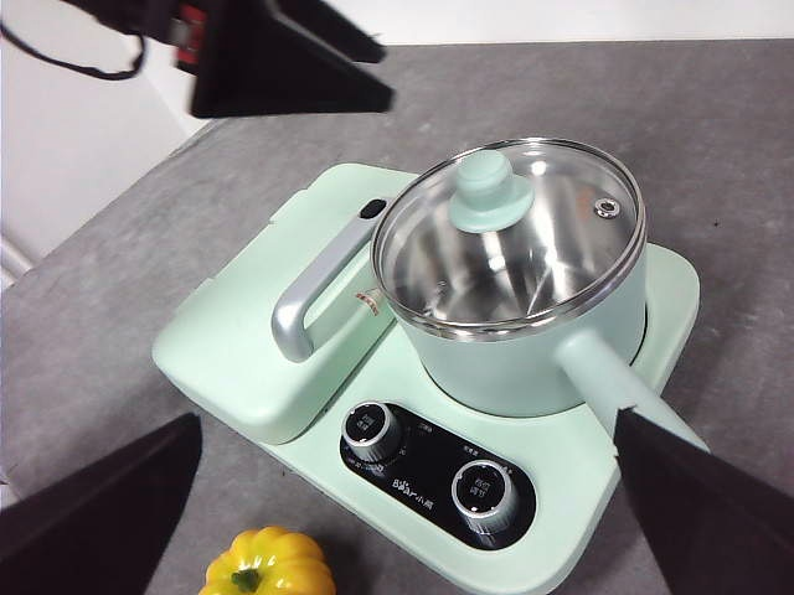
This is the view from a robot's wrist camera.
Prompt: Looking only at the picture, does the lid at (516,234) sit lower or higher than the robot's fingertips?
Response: higher

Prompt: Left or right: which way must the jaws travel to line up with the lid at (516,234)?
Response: right

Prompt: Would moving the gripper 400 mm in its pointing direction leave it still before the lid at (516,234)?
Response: no

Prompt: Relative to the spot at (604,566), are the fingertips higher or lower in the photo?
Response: higher

